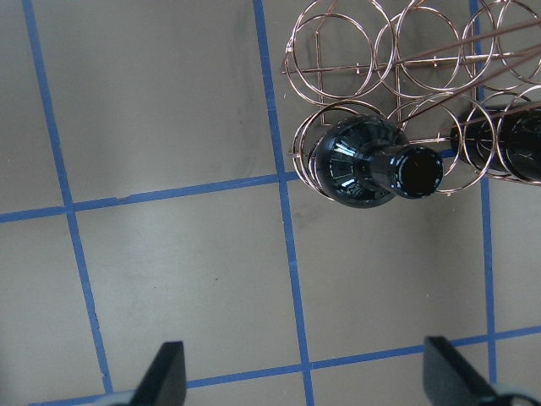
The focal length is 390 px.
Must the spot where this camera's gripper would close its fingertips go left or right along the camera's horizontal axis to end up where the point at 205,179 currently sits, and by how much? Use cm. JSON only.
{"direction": "left", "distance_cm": 9.0}

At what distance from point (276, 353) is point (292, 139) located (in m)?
0.26

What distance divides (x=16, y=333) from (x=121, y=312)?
128mm

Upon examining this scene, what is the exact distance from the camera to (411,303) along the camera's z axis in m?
0.48

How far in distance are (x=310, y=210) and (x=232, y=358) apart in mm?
207

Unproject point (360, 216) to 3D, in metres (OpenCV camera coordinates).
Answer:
(0.100, 0.019, 0.460)

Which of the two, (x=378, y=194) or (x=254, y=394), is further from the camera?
(x=254, y=394)

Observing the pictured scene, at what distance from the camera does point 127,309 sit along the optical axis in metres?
0.47

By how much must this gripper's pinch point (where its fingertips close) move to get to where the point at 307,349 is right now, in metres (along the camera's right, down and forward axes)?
(0.028, 0.125, 0.323)

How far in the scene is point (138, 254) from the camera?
45.5cm

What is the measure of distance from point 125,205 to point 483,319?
0.46 meters

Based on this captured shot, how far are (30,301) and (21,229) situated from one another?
87 mm

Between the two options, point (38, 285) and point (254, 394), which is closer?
point (38, 285)

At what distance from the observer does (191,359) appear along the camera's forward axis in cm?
47.8

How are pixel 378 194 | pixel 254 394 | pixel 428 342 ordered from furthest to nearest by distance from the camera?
pixel 254 394 → pixel 378 194 → pixel 428 342

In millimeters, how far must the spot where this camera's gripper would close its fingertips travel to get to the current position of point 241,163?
306

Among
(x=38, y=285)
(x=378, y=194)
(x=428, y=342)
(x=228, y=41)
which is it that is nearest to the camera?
(x=428, y=342)

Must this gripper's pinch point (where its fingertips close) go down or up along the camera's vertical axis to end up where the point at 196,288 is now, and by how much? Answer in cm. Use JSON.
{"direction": "down", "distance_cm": 4.4}

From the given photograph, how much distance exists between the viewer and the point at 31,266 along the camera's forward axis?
45.2cm

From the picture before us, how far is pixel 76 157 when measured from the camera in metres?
0.43

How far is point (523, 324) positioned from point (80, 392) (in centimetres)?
55.9

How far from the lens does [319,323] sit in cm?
47.8

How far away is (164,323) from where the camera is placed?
1.541 feet

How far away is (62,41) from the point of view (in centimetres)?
41.6

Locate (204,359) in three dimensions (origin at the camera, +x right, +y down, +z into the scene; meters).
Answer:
(-0.087, 0.196, 0.479)

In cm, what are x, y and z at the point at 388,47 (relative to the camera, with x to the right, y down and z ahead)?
(12.5, -16.9, 43.3)
